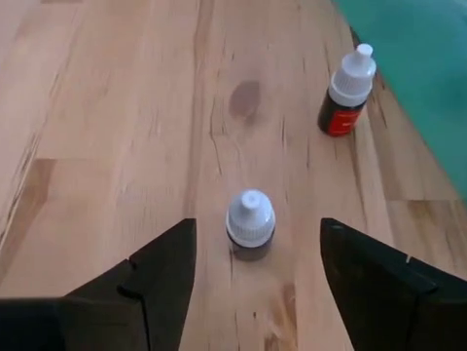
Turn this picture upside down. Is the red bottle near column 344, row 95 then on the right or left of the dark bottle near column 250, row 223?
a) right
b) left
b)
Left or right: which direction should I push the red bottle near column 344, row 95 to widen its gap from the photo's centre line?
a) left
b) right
b)
